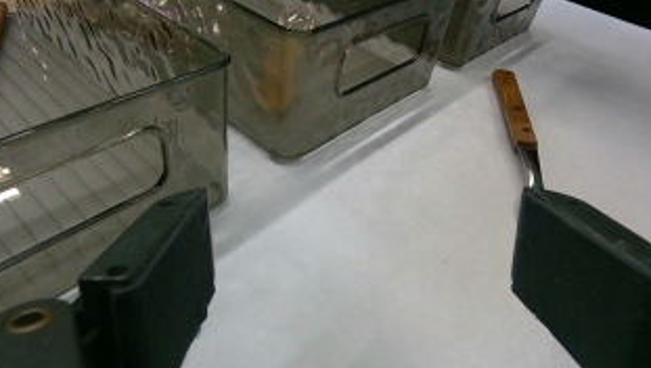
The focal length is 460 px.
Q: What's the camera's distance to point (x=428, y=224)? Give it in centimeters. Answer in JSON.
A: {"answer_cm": 23}
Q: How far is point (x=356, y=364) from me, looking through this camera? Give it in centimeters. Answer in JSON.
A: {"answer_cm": 17}
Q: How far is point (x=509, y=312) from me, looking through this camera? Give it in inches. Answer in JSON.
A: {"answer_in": 8}
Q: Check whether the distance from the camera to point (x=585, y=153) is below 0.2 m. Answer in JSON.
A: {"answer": false}
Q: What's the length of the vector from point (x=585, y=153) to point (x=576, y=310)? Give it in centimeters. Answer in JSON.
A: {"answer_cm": 25}
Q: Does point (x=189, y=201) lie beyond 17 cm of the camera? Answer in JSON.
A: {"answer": false}
